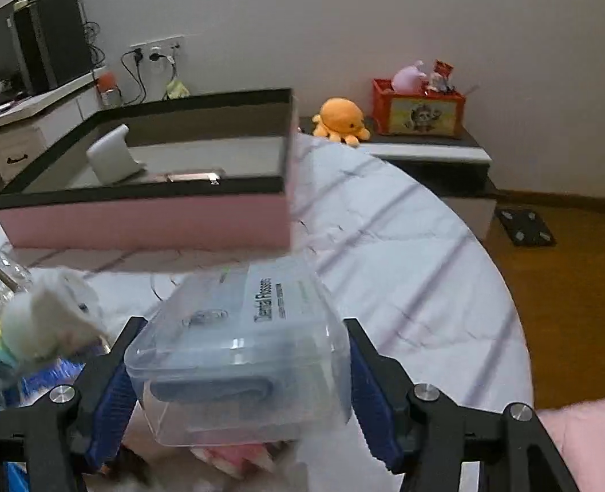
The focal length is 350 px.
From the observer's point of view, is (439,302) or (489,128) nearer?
(439,302)

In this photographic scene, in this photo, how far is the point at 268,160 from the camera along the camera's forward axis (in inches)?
14.12

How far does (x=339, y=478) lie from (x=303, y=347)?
0.283ft

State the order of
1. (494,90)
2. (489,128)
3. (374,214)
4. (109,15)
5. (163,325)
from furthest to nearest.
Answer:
(489,128) > (494,90) > (109,15) > (374,214) > (163,325)

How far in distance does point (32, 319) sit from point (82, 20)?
1.440m

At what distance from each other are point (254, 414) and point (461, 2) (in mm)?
1489

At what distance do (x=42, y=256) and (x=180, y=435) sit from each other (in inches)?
10.02

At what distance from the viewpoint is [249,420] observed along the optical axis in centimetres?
8.7

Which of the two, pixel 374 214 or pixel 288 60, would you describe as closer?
pixel 374 214

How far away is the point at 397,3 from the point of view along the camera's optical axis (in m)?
1.049

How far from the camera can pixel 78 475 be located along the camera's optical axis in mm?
48

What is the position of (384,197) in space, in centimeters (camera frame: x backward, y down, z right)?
(-29.3, -4.0, 7.1)

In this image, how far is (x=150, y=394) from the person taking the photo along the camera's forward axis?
0.083 meters

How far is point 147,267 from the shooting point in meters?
0.238

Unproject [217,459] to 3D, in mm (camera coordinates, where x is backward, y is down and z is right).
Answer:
(-122, 87, -31)

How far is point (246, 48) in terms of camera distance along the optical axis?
1.181 metres

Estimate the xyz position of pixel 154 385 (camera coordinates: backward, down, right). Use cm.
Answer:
(-8.3, 3.8, -3.8)

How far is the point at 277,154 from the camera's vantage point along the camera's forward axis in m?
0.366

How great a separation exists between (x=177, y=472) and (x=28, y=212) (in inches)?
9.66

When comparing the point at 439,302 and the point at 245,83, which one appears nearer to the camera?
the point at 439,302

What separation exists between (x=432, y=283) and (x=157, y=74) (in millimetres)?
1396

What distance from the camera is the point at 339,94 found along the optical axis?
4.231 ft

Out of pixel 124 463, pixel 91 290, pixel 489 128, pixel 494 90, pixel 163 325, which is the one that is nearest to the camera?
pixel 163 325
